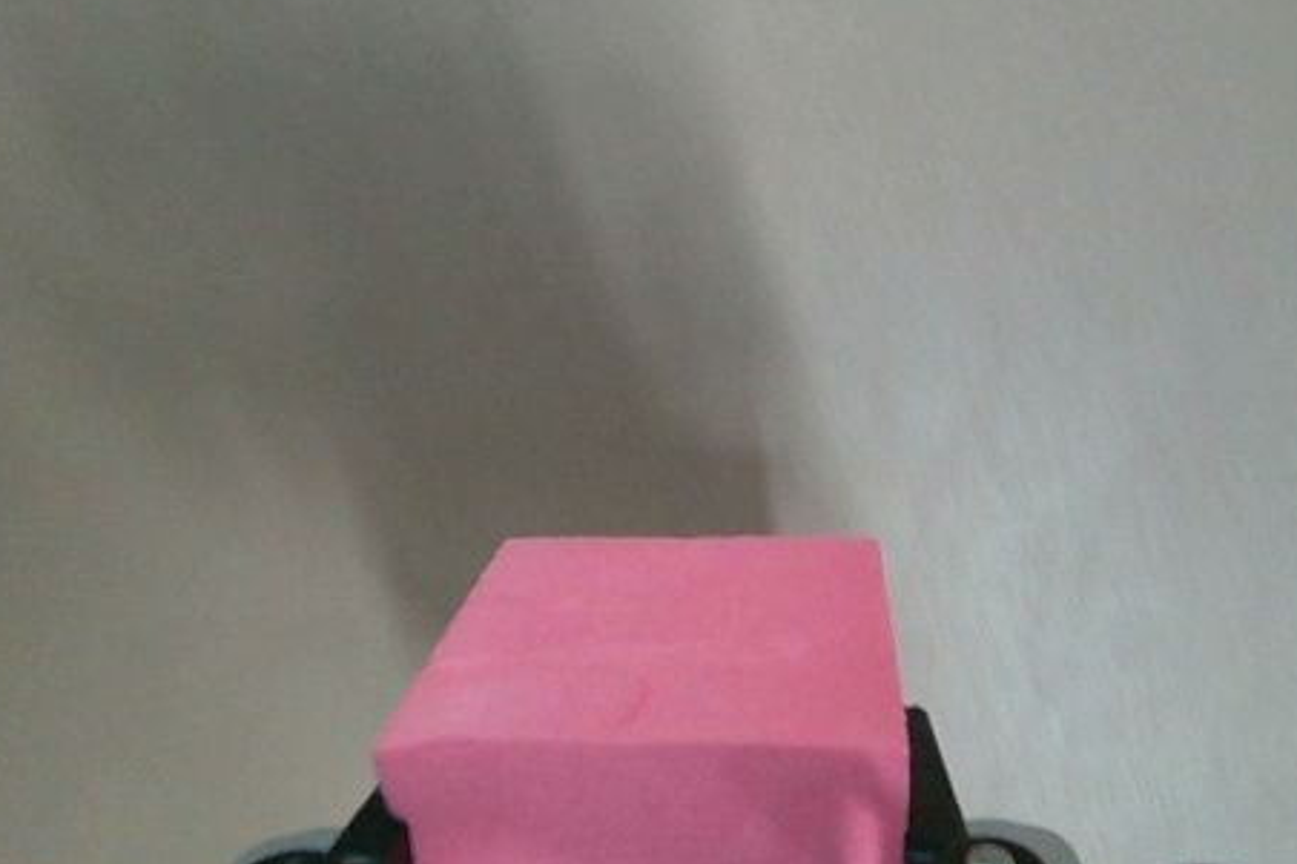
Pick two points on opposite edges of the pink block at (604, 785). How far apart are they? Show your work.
Real size ≈ 5.8 cm
Endpoints: (383, 785), (905, 785)
Size in the image = 905 - 383 = 522 px
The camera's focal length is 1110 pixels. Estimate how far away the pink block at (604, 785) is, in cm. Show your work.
Distance = focal length · real size / size in the image = 1110 · 5.8 / 522 = 12.3 cm
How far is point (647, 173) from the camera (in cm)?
22.0
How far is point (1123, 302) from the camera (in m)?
0.223
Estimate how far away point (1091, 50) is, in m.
0.219
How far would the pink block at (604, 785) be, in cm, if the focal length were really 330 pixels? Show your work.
Distance = focal length · real size / size in the image = 330 · 5.8 / 522 = 3.7 cm
